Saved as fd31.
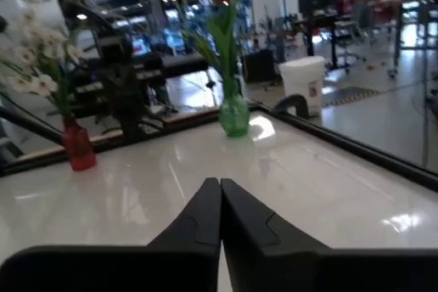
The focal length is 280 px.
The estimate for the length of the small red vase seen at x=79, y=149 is 4.9 inches.
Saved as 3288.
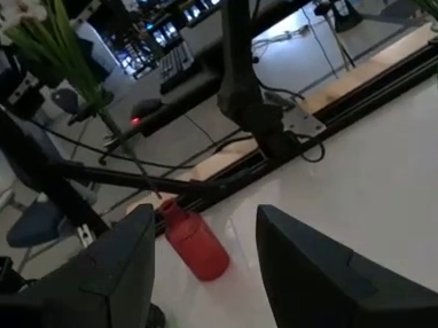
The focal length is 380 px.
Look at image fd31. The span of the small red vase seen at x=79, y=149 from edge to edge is 2.1 inches.
